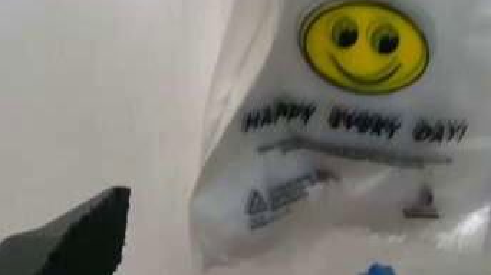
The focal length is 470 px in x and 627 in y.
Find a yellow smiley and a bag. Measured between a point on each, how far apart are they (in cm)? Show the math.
Yellow smiley: at (358, 42), depth ~ 40.5 cm
Bag: at (391, 13), depth ~ 39.4 cm
Difference in the image plane ~ 3.0 cm
Depth difference = 40.5 - 39.4 = 1.1 cm
Distance = sqrt(difference in the image plane**2 + depth difference**2) = sqrt(3.0**2 + 1.1**2) = 3.2 cm
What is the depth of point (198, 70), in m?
0.403
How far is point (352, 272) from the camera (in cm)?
58.7
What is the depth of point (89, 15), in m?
0.357
